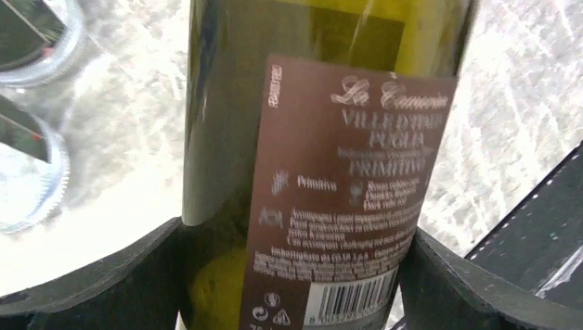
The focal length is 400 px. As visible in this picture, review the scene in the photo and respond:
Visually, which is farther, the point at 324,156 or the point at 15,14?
the point at 15,14

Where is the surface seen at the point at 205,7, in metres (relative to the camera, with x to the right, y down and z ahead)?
(-0.019, -0.034, 0.090)

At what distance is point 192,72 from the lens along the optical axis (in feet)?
0.323

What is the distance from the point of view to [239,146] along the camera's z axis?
0.089 meters

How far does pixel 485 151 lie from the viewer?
1.142 ft

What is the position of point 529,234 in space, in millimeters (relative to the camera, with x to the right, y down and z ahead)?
(210, 62, 337)

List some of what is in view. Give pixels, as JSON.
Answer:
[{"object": "labelled glass", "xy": [330, 142]}]

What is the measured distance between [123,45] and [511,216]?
1.167 ft

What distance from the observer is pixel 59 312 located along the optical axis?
66 millimetres

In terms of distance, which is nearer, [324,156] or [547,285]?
[324,156]

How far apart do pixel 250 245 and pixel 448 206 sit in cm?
28.0

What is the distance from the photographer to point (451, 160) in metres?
0.342

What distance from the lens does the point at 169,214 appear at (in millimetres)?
308

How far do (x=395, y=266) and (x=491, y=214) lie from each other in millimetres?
272

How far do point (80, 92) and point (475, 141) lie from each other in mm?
329

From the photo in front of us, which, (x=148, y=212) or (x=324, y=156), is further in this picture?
(x=148, y=212)

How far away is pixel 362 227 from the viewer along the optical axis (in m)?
0.092

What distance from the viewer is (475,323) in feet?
0.249
